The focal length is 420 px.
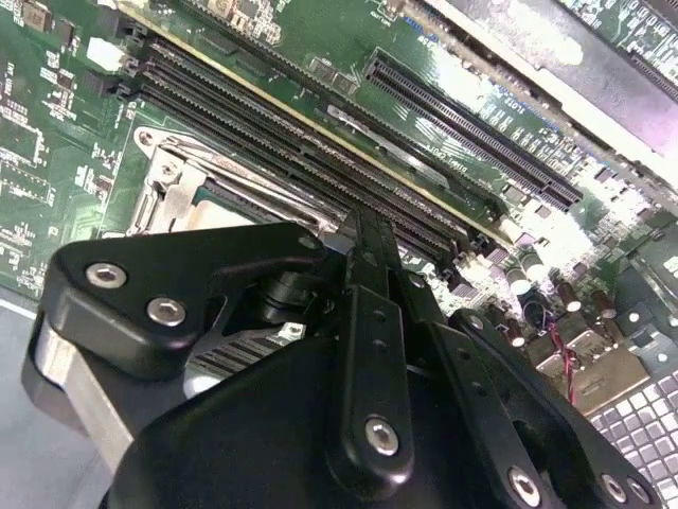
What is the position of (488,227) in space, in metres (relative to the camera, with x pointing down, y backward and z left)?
(-0.009, -0.145, -0.053)

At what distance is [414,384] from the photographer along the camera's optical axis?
0.292ft

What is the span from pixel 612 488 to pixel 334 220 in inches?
4.94

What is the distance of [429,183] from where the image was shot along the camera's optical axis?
0.159 meters

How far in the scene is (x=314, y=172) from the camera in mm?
165

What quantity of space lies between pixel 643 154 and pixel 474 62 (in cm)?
3.8

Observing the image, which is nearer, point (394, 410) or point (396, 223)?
point (394, 410)

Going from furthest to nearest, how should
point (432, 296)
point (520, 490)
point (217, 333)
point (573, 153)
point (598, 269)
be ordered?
point (598, 269), point (573, 153), point (432, 296), point (217, 333), point (520, 490)

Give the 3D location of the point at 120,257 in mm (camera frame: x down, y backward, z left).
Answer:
(1, -76, 40)

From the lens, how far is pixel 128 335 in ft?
0.212

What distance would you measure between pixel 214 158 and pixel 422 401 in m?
0.121

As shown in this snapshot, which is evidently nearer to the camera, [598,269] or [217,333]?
[217,333]

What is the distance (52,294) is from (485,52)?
0.276 ft

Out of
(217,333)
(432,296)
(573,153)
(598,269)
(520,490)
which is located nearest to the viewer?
(520,490)

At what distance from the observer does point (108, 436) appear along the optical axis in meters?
0.065

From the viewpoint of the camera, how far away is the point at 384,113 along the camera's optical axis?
15.0 cm

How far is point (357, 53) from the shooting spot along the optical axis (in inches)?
5.47

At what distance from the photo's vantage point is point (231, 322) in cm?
10.2

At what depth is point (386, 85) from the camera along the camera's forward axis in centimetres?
13.5

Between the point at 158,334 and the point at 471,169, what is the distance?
131 millimetres

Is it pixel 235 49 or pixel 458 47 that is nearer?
pixel 458 47

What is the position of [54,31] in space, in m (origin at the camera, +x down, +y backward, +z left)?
(-0.076, -0.143, 0.097)

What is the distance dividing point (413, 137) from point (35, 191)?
16.2 cm
